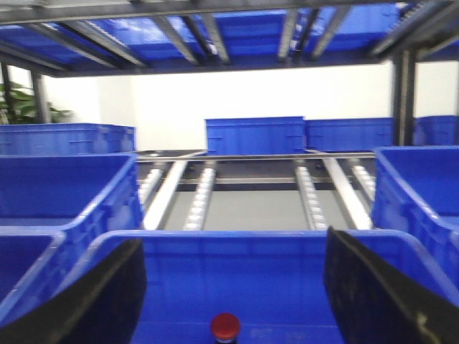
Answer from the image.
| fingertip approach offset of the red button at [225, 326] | 24.4 cm |
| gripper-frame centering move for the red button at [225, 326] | left by 0.5 cm, down by 27.3 cm |
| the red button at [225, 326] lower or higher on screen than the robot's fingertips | lower |
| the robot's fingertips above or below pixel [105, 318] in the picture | above |
